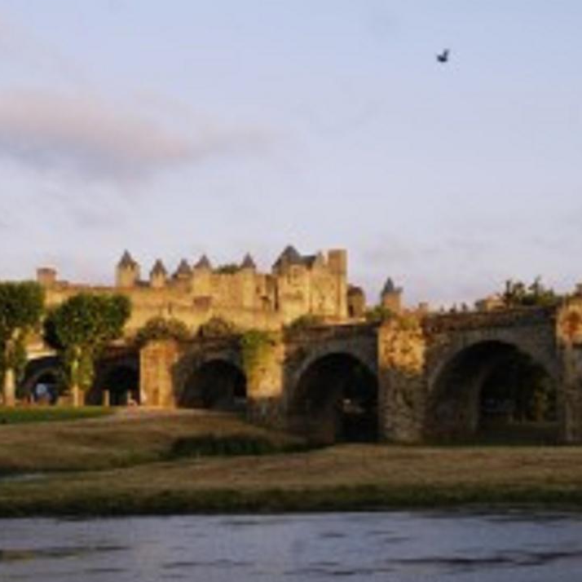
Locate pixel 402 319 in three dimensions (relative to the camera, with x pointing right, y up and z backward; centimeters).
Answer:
(580, -151, -7667)

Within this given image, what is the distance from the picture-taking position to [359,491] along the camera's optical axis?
3751 cm

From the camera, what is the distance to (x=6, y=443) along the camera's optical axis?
211ft

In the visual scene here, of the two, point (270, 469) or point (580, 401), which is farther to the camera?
point (580, 401)

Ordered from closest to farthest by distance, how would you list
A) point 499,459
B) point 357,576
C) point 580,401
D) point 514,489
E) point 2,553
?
point 357,576
point 2,553
point 514,489
point 499,459
point 580,401

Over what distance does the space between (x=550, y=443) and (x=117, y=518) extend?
35.7 m

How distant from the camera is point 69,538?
3102 cm

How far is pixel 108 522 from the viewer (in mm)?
34313

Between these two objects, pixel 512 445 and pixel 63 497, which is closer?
pixel 63 497

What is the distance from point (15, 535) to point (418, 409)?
4500 centimetres

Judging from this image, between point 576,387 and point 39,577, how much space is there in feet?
139

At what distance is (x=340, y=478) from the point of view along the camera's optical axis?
42.1 m

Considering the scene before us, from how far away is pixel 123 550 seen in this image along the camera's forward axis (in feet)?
93.5

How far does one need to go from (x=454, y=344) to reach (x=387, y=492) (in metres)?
37.4

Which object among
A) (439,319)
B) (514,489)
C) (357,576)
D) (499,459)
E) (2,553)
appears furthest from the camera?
(439,319)

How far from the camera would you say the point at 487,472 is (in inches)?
1618

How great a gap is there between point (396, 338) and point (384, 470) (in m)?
33.3

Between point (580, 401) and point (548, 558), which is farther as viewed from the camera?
point (580, 401)

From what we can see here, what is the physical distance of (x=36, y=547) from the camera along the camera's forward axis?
96.8 feet

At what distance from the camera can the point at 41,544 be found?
2993 centimetres

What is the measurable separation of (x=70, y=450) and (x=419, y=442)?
18621mm

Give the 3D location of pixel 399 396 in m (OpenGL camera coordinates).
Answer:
(5.64, -5.47, -76.12)

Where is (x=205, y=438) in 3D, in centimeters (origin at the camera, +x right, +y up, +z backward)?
(-441, -766, -7610)
